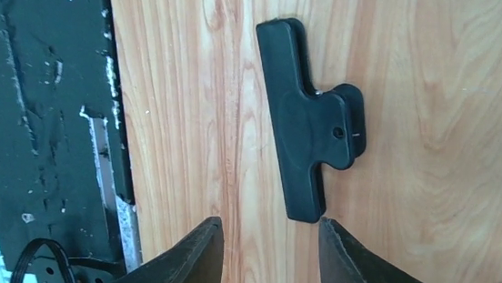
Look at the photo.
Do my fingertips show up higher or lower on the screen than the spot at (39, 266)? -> The fingertips are higher in the picture.
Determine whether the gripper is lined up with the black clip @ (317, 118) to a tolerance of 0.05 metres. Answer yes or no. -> Yes.
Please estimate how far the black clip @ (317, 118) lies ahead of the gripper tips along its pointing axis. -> Something like 5.4 centimetres.
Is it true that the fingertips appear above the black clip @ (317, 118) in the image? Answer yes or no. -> No.
